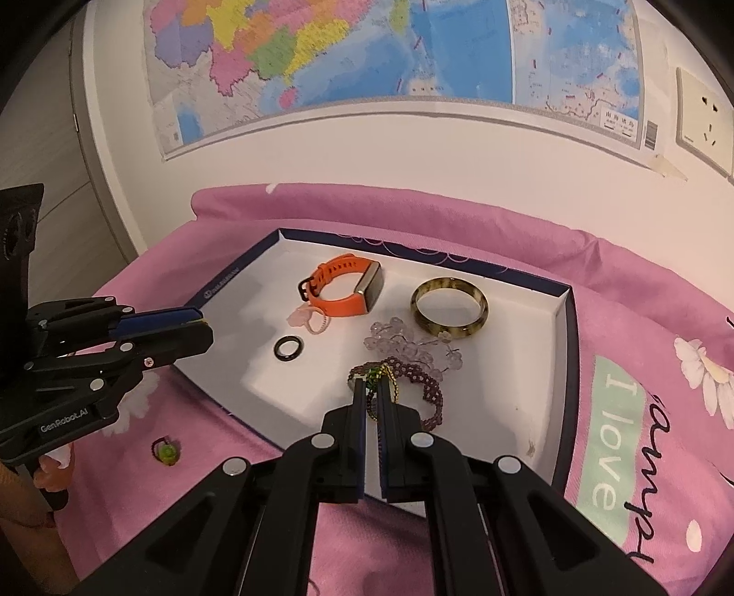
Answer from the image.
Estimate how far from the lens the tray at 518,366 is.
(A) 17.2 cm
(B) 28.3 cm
A
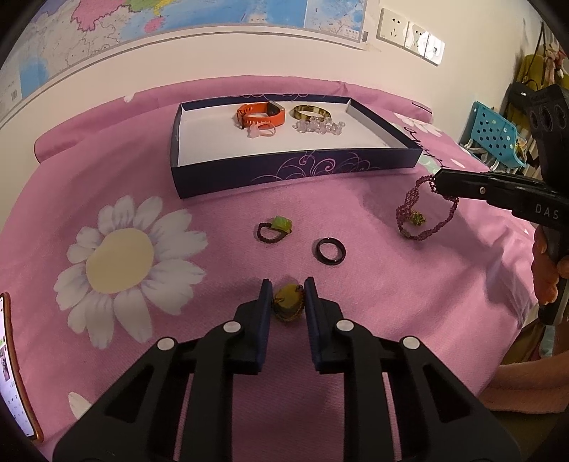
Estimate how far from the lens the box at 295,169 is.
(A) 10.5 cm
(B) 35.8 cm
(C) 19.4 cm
C
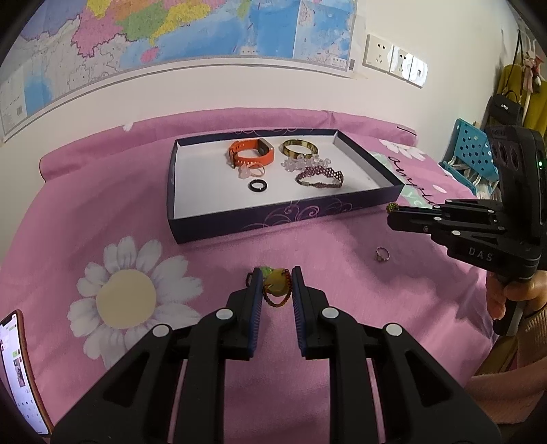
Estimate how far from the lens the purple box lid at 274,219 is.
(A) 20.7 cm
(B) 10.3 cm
A
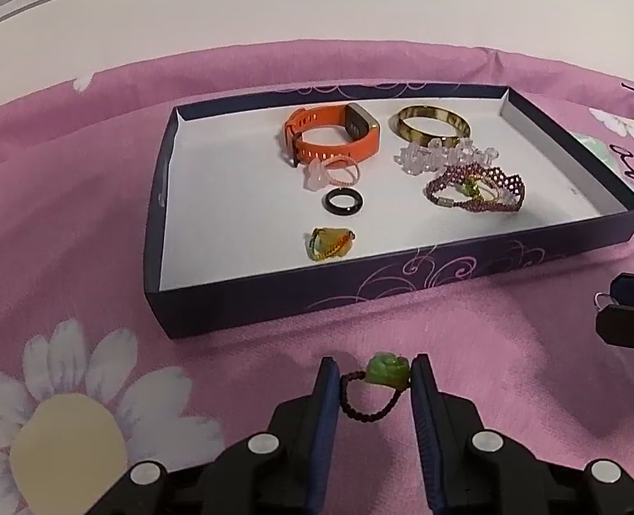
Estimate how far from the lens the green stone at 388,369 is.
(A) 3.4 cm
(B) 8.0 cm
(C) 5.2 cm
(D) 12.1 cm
D
